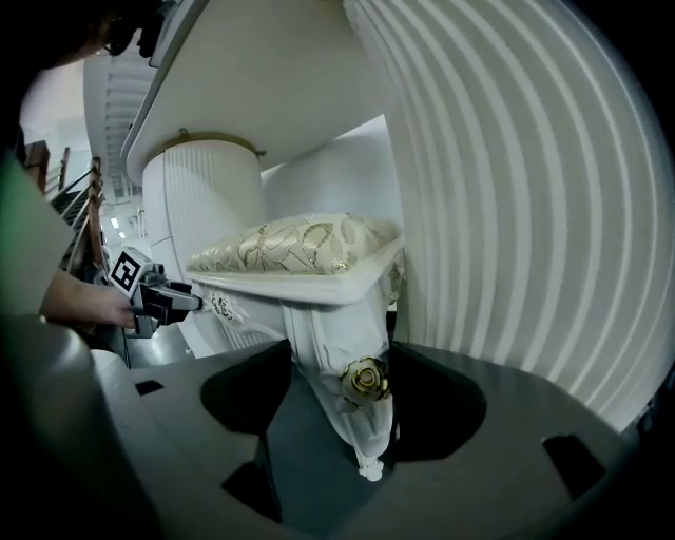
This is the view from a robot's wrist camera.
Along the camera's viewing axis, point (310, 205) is twenty-three inches out.
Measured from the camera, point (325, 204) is twenty-two inches away.
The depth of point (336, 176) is twenty-one inches.
